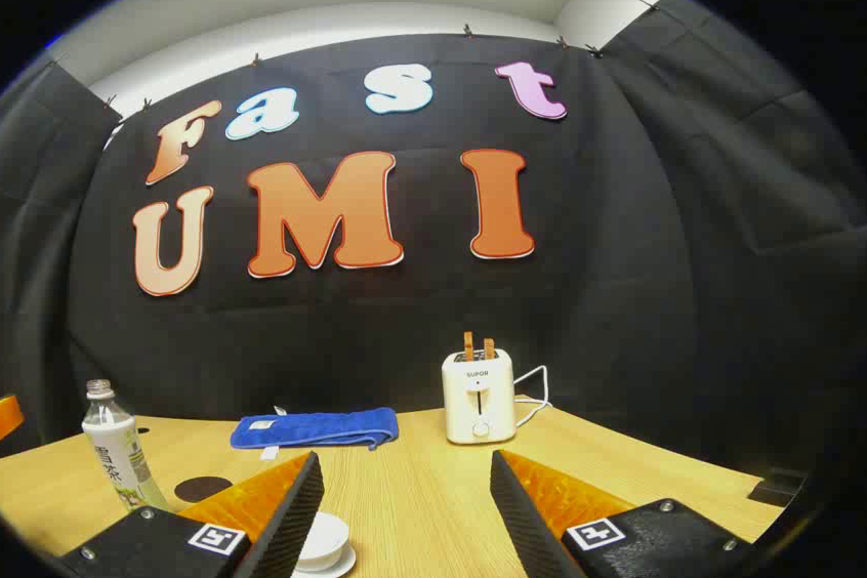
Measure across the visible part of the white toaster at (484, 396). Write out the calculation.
True size ≈ 11.8 cm
Opposite edges: (443, 399), (512, 394)
Size in pixels = √((512 - 443)² + (399 - 394)²) = 69 px
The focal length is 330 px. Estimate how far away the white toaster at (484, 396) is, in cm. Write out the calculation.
Distance = focal length × true size / size in pixels = 330 × 11.8 / 69 = 56.4 cm
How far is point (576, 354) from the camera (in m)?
0.736
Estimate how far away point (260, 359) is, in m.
0.727
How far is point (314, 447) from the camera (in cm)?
56.5
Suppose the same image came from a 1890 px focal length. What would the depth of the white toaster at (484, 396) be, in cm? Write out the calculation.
Distance = focal length × true size / size in pixels = 1890 × 11.8 / 69 = 323.2 cm
